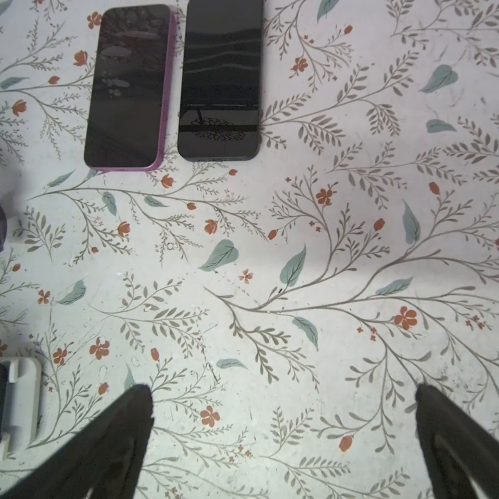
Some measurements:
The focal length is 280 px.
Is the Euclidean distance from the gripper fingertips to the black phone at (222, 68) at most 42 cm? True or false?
true
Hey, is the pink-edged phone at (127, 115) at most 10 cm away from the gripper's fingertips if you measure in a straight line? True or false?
false
